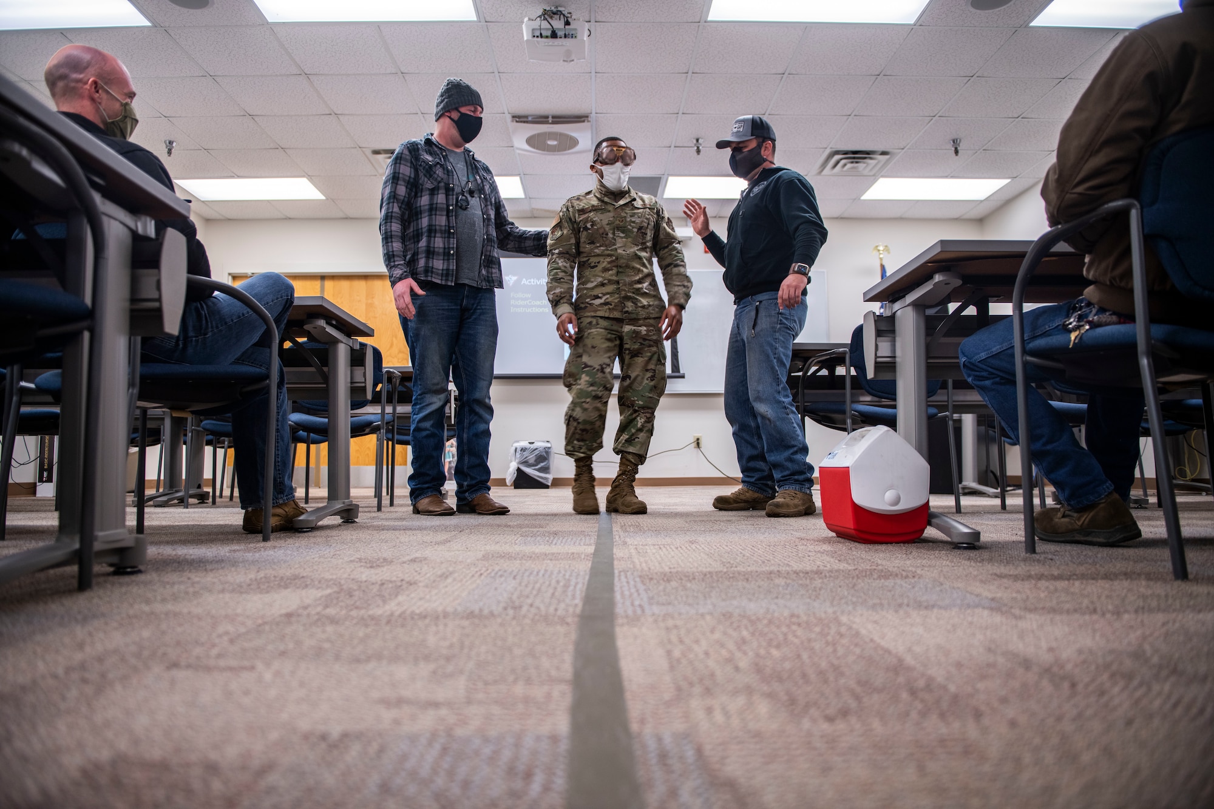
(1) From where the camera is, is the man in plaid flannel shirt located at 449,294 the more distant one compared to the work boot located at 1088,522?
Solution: Yes
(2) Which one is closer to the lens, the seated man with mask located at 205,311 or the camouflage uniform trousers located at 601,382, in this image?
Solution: Pretty sure it's the seated man with mask.
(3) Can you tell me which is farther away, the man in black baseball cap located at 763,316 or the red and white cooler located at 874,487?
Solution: My answer is the man in black baseball cap.
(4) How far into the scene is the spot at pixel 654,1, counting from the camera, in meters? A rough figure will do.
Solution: Its depth is about 5.28m.
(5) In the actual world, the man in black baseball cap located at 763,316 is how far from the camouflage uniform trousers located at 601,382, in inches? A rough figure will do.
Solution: The distance is about 30in.
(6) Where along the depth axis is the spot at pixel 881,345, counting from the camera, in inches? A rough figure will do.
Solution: Its depth is about 112in.
